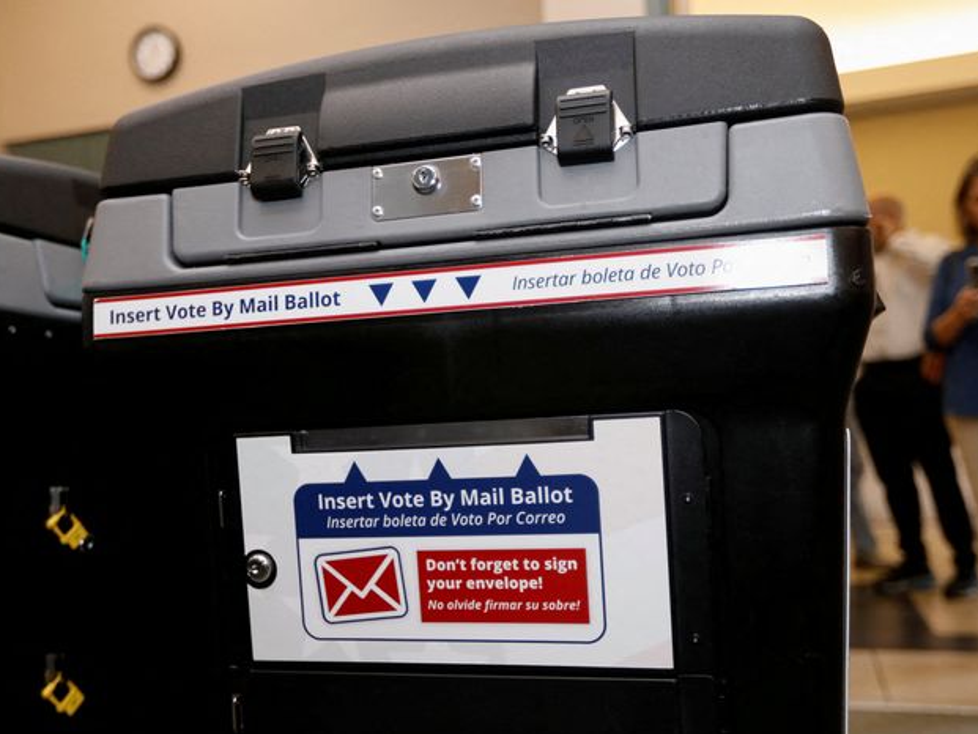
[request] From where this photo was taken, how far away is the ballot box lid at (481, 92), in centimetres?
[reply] 111.4 cm.
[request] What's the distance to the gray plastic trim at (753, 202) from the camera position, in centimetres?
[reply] 105.8 cm.
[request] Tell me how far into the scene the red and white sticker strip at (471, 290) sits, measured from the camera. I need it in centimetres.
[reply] 110.3 cm.
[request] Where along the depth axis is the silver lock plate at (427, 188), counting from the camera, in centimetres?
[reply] 111.4 cm.
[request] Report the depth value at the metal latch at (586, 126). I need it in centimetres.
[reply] 107.9 cm.
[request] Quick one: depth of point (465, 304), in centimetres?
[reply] 110.5 cm.
